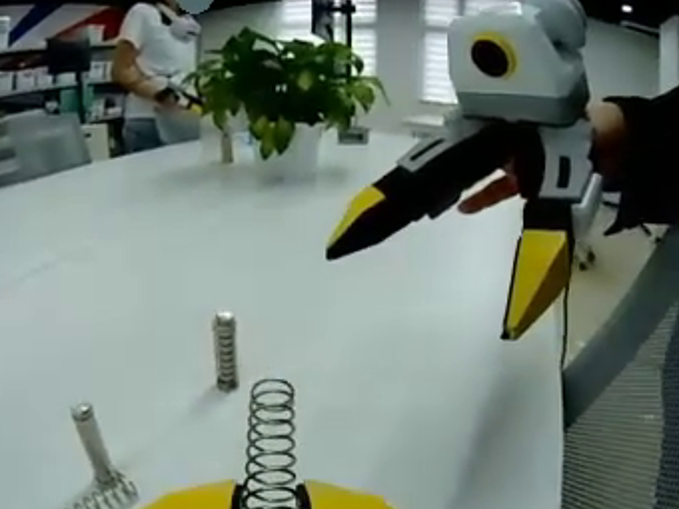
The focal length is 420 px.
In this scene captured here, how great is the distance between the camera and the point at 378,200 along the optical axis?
24.1cm

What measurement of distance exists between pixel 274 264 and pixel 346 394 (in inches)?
9.04

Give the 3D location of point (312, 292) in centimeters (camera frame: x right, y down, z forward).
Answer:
(-2.7, 3.8, 42.8)

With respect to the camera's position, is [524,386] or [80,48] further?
[80,48]

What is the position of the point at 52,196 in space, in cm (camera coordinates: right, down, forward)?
(-61.2, -13.9, 75.9)

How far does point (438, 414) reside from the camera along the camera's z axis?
0.898ft

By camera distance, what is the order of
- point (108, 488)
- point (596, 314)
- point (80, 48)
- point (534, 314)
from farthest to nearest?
1. point (80, 48)
2. point (596, 314)
3. point (108, 488)
4. point (534, 314)

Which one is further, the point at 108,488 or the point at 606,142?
the point at 606,142

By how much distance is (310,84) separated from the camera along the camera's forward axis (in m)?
0.764

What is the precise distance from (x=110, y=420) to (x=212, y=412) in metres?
0.070

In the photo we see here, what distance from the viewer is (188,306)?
38.1 cm

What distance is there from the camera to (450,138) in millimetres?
248

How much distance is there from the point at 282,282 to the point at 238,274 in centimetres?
5.3

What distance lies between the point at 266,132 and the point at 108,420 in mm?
655

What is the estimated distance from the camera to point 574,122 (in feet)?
0.664

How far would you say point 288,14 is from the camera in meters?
5.516

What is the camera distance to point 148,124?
1.434 metres

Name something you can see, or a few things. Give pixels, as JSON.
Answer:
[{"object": "held spring", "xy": [270, 434]}]
